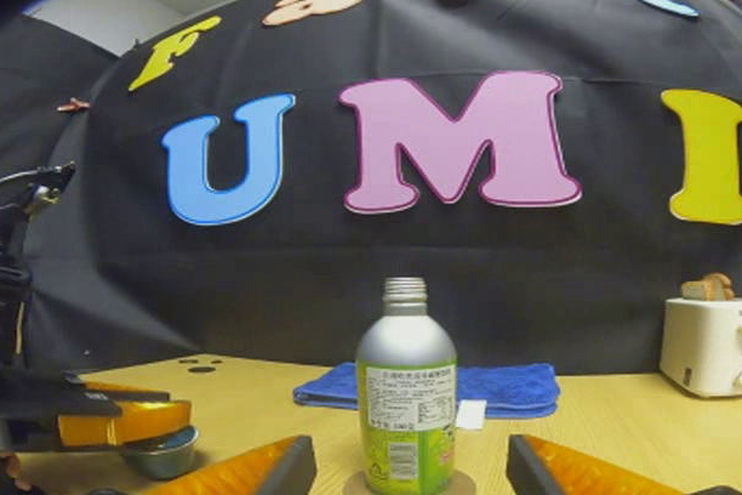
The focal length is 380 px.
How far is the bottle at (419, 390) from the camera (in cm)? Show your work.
Physical span ≈ 6.6 cm
Edge pixels: (357, 390), (457, 390)
Span in pixels = 457 − 357 = 100 px
Distance = focal length × physical span / span in pixels = 380 × 6.6 / 100 = 25.1 cm
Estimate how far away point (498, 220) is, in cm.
56.2
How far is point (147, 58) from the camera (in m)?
0.596
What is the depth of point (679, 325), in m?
0.464
